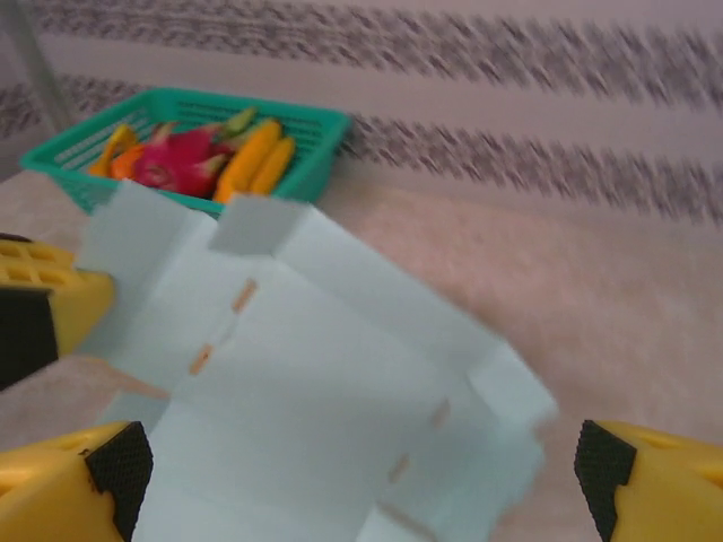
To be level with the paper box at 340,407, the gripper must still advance 5.4 inches.
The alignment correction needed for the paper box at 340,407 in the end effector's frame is 0.5 inches to the left and 4.5 inches down.
